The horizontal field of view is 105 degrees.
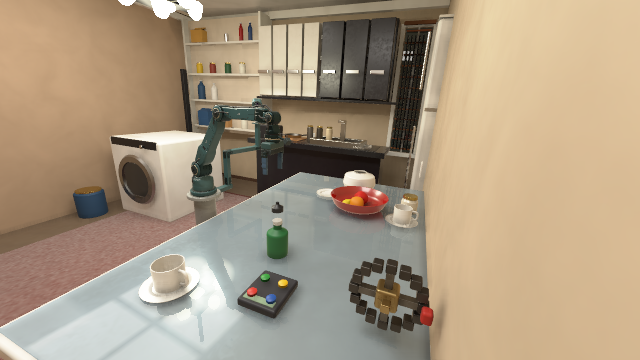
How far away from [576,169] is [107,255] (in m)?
3.06

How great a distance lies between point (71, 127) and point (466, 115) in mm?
4014

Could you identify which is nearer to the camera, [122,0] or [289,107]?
[122,0]

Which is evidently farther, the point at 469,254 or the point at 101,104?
the point at 101,104

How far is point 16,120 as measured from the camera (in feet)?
8.19

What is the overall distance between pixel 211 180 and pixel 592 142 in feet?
4.77

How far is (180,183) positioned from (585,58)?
3.33 meters

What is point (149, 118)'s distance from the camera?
3.72 meters

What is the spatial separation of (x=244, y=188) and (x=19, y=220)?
2.49m

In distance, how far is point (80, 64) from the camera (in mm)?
2889

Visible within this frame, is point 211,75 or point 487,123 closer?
point 487,123

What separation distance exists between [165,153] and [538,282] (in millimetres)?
3146

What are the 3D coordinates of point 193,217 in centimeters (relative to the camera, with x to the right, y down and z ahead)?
(-156.8, 46.5, 306.5)

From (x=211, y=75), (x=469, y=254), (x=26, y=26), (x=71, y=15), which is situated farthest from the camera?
(x=211, y=75)

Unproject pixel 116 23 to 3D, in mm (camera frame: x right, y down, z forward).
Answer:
(-2596, -1996, 3155)

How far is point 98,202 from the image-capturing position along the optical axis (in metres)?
2.95

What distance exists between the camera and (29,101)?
2.56 metres

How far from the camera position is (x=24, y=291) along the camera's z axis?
5.942 feet

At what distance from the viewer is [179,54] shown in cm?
401.2

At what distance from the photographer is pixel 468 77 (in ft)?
2.52

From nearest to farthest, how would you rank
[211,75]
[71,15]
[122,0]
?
[122,0]
[71,15]
[211,75]

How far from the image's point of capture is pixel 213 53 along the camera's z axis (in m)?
3.89

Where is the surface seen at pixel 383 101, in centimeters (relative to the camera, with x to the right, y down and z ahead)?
(78.1, -96.5, 304.2)
